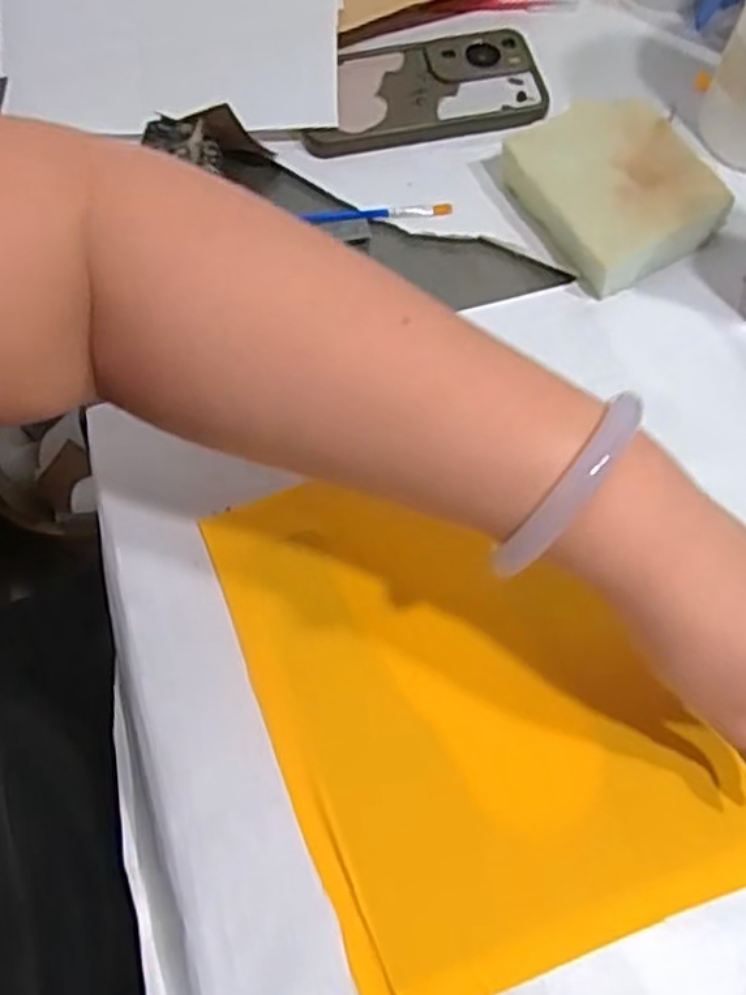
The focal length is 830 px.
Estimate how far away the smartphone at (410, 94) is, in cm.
55.2
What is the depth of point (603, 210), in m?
0.494
